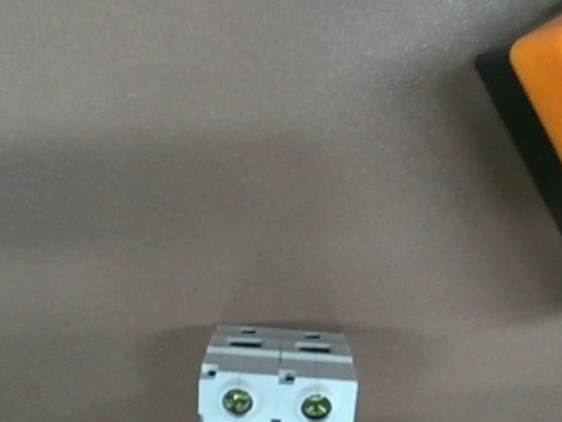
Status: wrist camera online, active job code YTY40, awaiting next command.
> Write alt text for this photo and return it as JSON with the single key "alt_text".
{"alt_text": "A light-coloured block with two screw terminals at the bottom edge of a brownish-grey surface, with part of an orange and black object at the upper right."}
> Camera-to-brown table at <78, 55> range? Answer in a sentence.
Measured from the camera, the brown table at <78, 55> is 185 mm away.
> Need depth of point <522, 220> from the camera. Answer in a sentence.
Seen from the camera, point <522, 220> lies at a depth of 187 mm.
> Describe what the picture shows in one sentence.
The picture shows a mostly empty brownish-grey surface with a whitish two-screw component cut off at the bottom and an orange and black object cut off at the right.
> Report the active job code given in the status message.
YTY40
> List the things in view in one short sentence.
A pale block with two screws and part of an orange and black object are on a brownish-grey surface.
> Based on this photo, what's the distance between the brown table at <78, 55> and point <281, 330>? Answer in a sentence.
As the crow flies, the brown table at <78, 55> to point <281, 330> is 91 mm.
